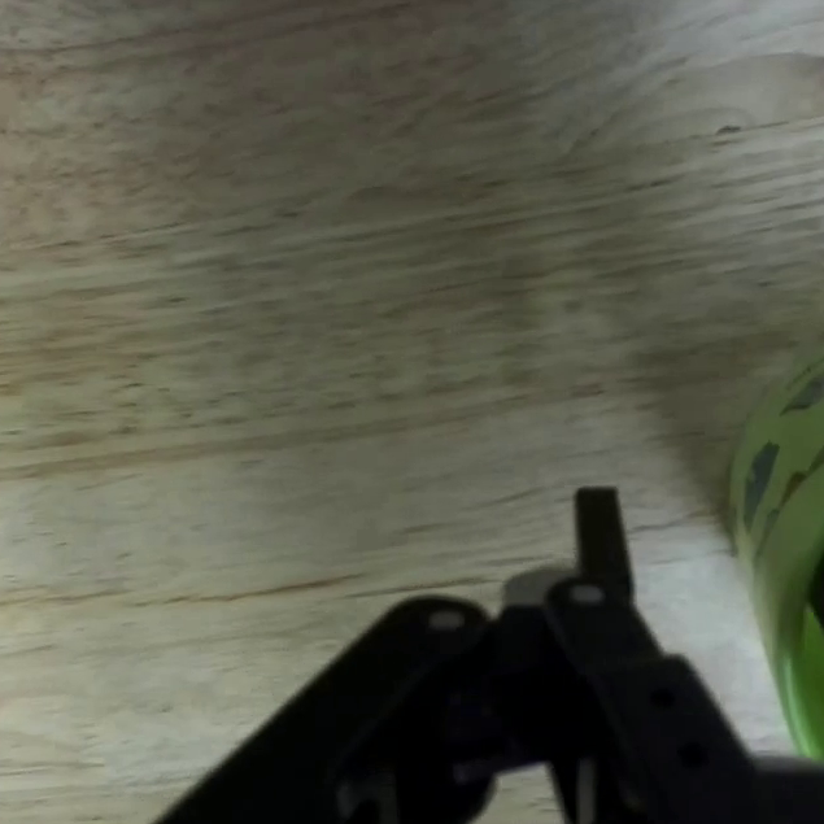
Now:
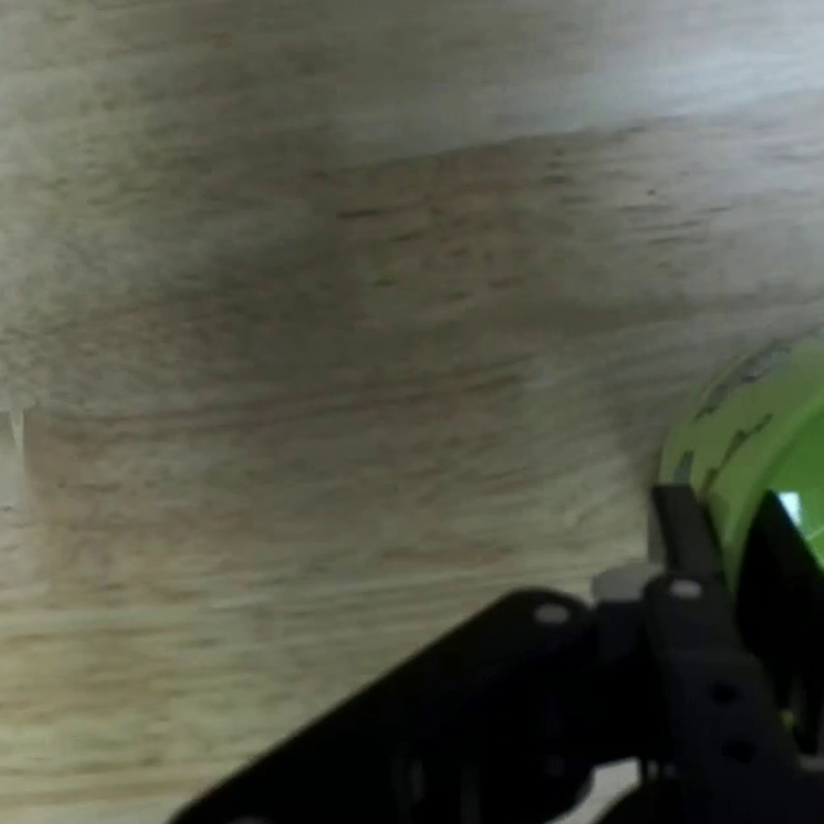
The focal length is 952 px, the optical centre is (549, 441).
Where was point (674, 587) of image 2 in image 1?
on the gripper
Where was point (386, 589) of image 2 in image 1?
[364, 236]
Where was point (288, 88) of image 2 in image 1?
out of view
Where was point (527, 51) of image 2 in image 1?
out of view
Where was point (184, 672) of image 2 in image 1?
[153, 337]
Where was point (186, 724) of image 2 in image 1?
[159, 393]
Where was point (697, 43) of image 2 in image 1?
out of view
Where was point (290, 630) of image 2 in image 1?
[262, 285]
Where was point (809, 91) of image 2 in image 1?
out of view
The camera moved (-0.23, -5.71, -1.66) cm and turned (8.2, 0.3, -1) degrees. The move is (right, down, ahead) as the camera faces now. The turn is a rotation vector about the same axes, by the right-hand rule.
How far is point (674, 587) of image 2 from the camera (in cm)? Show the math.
In image 1: it moves with the camera, so can't triangulate
Depth ≈ 13.0 cm
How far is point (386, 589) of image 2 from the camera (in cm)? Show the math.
In image 1: (364, 236)
Lens distortion: small
With the camera's turn undone = (364, 236) rotated by (-8.2, -0.3, 1) degrees = (365, 372)
Shift in y = 372 − 589 = -217 px
Pixels from centre = 372 − 441 = -69 px
Depth = (focal length × move down − pixels from centre × move ahead) / shift = (952 × (-5.71) − (-69) × (-1.66)) / (-217) = (-5435.92 − 114.54) / (-217) = -5550.46 / (-217) = 25.6 cm
